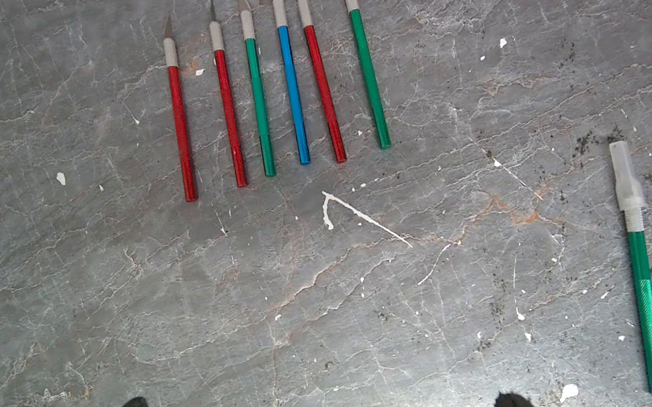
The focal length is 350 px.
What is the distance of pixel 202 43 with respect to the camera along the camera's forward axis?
269 mm

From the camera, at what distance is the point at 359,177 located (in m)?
0.246

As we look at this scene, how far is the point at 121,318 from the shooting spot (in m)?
0.251

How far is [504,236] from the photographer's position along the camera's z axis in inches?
9.09

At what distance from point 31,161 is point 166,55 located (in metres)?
0.131

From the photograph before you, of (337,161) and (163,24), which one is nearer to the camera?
(337,161)

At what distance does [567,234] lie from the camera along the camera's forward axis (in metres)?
0.227

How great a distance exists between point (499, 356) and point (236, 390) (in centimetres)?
17.5

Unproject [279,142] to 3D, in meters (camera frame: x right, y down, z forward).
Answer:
(-0.033, -0.040, 0.254)

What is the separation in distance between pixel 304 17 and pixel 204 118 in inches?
3.85

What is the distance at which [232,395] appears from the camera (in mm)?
236

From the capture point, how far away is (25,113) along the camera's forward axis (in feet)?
0.916

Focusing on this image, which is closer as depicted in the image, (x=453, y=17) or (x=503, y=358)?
(x=503, y=358)

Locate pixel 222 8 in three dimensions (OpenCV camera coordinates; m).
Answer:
(-0.077, -0.135, 0.271)

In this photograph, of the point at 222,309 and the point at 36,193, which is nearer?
the point at 222,309

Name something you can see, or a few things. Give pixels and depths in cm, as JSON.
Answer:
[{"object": "green knife", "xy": [644, 304], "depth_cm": 21.2}]

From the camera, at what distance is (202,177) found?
257 millimetres

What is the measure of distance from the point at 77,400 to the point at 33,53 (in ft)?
0.821
